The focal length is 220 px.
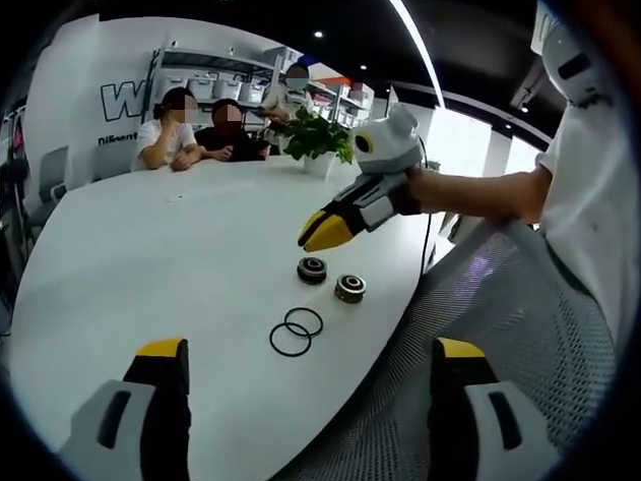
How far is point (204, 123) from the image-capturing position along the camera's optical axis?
2075 mm

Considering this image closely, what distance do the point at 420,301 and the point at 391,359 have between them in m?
0.122

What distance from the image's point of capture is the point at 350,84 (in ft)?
13.238

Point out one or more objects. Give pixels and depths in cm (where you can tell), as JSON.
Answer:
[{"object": "rings", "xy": [295, 328]}, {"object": "potted plant", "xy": [317, 139], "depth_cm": 87.0}]

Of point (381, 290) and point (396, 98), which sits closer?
point (381, 290)

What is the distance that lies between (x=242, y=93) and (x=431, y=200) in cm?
259.4

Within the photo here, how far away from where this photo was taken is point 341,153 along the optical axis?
2.886 feet

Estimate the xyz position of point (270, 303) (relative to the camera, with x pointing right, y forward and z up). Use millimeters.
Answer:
(-60, 247, -76)

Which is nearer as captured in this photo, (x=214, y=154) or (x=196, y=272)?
(x=196, y=272)

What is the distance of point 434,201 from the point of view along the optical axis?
0.247 metres

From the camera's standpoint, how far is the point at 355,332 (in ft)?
0.754

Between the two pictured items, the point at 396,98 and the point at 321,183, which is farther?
the point at 396,98

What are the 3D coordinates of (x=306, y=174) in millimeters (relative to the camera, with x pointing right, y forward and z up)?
(-66, 966, 308)

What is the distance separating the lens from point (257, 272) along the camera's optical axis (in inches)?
11.58

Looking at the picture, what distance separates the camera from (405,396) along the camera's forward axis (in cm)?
15.1

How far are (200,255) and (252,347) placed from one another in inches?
7.15

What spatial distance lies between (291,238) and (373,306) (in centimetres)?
20.1

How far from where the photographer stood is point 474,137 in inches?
154.65
